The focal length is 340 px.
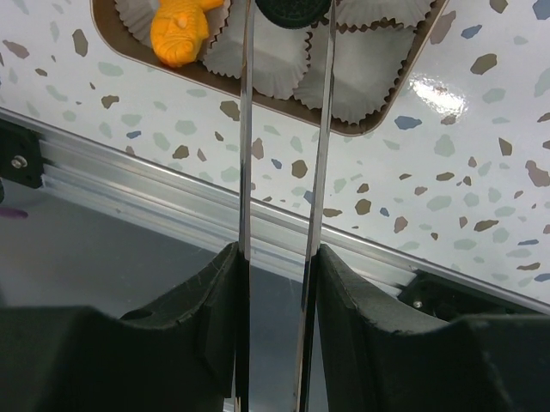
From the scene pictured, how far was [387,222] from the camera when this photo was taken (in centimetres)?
32.4

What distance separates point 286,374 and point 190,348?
0.529 metres

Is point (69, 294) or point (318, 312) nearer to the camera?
point (318, 312)

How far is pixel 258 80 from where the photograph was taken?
0.750 feet

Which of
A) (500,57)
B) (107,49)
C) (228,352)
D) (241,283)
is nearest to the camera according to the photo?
(228,352)

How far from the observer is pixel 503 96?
236mm

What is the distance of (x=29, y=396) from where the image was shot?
2.9 cm

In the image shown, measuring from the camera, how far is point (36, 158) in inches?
13.31

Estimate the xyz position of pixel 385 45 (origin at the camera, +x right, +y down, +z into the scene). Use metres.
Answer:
(0.065, -0.104, 0.209)

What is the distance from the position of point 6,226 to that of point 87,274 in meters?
0.113

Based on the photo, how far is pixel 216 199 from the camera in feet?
1.117

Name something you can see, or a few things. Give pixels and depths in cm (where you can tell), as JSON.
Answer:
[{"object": "dark cookie", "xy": [292, 10]}, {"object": "aluminium rail", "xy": [172, 190], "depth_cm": 34.3}]

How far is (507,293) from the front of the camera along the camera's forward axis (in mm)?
355

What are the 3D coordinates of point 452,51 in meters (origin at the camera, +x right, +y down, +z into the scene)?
(0.114, -0.107, 0.224)

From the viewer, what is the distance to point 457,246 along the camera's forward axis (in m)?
0.328

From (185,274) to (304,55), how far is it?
0.998 feet

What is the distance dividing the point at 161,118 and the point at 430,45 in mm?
219

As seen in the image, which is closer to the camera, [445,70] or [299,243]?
[445,70]
